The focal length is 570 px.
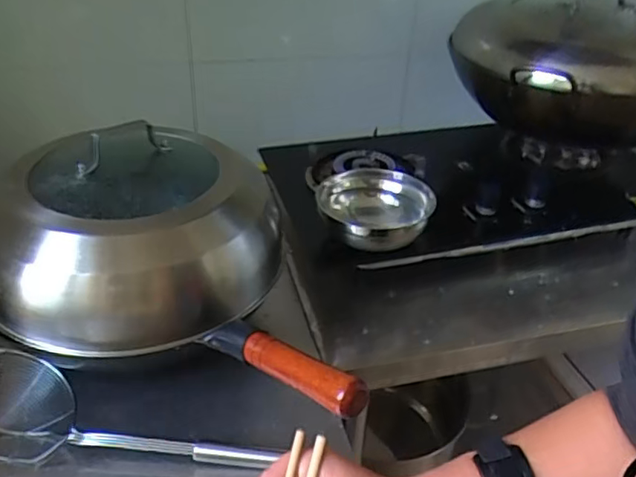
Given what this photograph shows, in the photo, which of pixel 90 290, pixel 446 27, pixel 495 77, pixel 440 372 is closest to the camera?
pixel 90 290

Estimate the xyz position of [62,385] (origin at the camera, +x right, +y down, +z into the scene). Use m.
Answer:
(-0.288, 0.166, 0.642)

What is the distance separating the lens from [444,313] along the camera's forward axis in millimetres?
895

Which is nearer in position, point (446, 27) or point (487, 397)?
point (487, 397)

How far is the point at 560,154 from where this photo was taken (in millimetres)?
1071

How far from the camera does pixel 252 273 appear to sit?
66.9cm

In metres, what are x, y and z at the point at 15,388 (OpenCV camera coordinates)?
(-0.343, 0.171, 0.648)

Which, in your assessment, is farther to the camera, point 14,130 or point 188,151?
point 14,130

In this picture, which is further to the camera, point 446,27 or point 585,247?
point 446,27

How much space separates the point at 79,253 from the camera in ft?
1.83

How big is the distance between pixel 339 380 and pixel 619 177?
0.80 metres

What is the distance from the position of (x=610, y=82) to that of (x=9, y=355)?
925 millimetres

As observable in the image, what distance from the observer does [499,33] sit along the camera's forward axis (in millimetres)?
998

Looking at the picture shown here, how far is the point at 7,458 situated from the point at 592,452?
562 millimetres

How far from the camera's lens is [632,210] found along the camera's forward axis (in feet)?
3.21

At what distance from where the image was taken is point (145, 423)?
0.67 metres

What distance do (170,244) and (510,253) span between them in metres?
0.65

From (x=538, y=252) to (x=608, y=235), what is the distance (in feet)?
0.44

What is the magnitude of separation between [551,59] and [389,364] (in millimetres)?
541

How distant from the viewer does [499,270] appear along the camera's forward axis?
3.283 feet

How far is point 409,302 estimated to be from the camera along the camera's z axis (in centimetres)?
91.8

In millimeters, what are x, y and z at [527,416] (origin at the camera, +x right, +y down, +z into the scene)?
(446, 378, 1213)

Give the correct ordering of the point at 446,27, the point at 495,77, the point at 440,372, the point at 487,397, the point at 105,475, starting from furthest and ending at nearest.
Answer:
the point at 446,27 > the point at 487,397 > the point at 495,77 > the point at 440,372 > the point at 105,475
